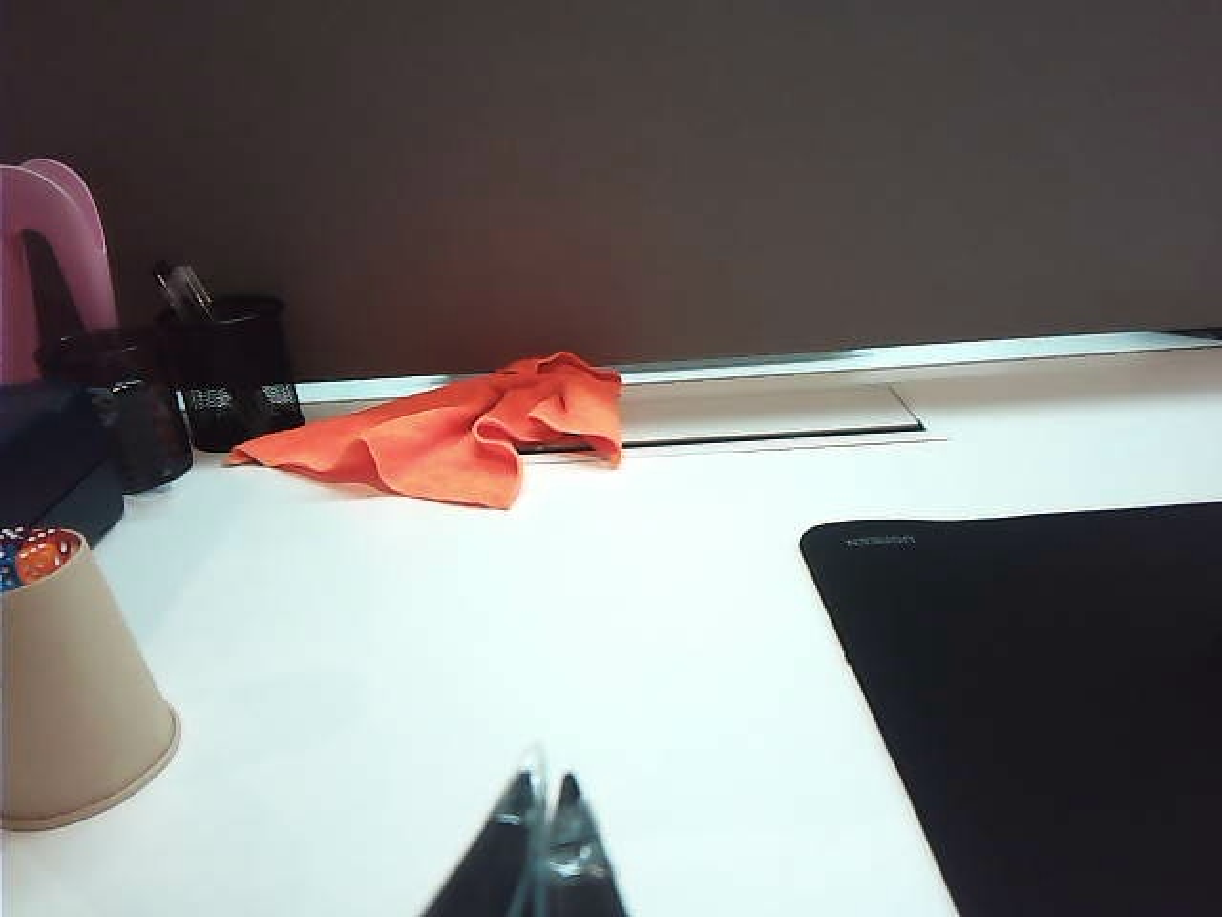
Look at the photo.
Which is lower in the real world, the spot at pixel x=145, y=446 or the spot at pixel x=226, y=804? The spot at pixel x=226, y=804.
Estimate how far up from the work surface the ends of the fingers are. Around 0.171 meters.
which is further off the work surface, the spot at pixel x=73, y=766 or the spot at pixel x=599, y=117 The spot at pixel x=599, y=117.
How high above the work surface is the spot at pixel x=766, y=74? Around 0.234 meters.
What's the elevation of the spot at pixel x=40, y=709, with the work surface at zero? Around 0.045 meters.
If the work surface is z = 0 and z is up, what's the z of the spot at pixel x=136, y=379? Around 0.083 meters.
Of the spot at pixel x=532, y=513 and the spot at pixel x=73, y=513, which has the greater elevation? The spot at pixel x=73, y=513.
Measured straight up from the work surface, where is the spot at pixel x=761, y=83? Around 0.228 meters.
